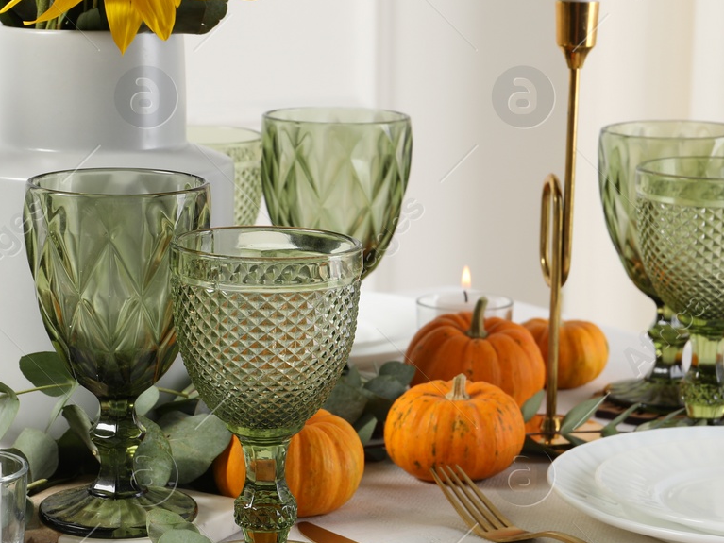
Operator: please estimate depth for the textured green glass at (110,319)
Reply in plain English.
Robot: The textured green glass at (110,319) lies at roughly 117.4 cm from the camera.
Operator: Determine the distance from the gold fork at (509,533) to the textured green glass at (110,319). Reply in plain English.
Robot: From the gold fork at (509,533) to the textured green glass at (110,319) it is 23.6 cm.
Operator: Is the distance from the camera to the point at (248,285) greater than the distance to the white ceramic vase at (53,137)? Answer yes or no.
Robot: No
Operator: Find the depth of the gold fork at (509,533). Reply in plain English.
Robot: The distance between the lens and the gold fork at (509,533) is 118.8 cm.
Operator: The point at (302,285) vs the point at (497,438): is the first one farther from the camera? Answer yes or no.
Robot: No
